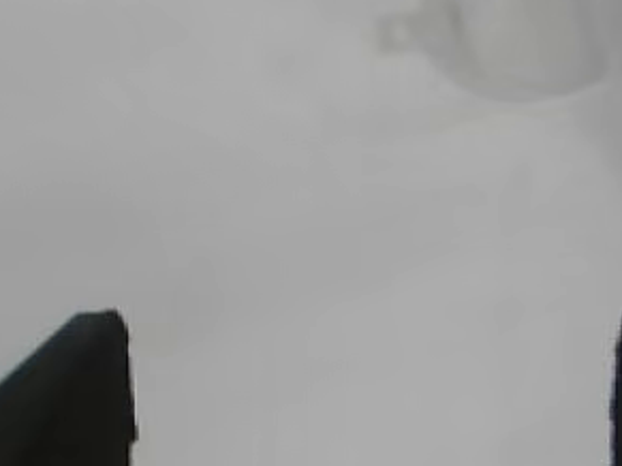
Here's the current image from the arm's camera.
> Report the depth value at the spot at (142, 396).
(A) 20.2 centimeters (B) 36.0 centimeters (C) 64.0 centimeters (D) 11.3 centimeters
(B)
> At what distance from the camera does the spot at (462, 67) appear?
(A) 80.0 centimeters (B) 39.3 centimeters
(B)
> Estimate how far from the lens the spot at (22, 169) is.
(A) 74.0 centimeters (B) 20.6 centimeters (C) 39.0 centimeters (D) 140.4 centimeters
(C)
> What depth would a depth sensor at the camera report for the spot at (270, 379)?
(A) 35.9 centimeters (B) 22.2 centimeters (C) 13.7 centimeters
(A)
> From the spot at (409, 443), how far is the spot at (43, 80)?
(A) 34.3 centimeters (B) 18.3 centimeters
(B)
